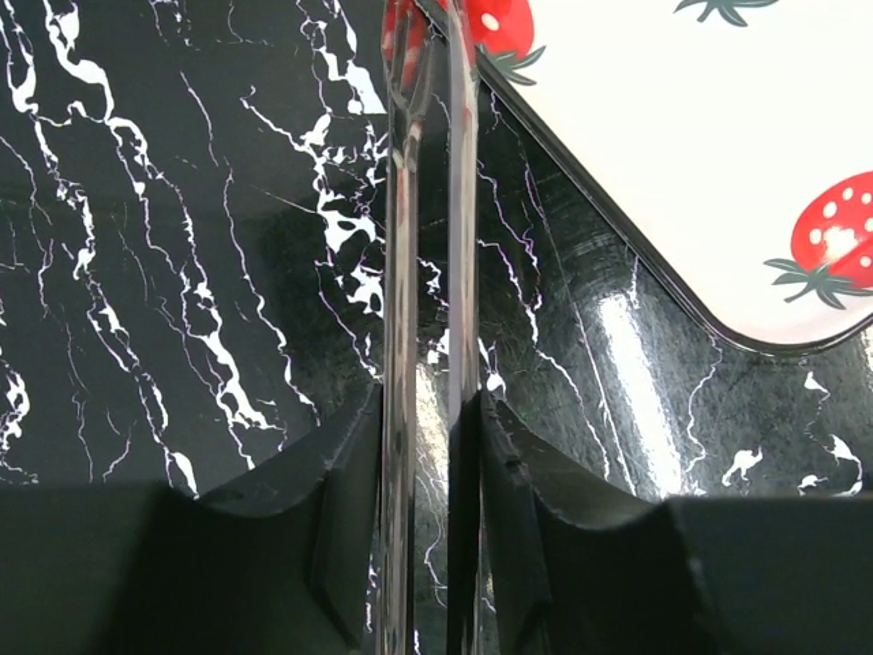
Q: Going 300 mm along the direction the fingers point: short of the tray near (x=711, y=123) still? Write 1 for yes and 0 for no.
A: 0
Q: Relative to the gripper, is the tray near (x=711, y=123) on the left? Write 1 for yes and 0 for no.
A: 0
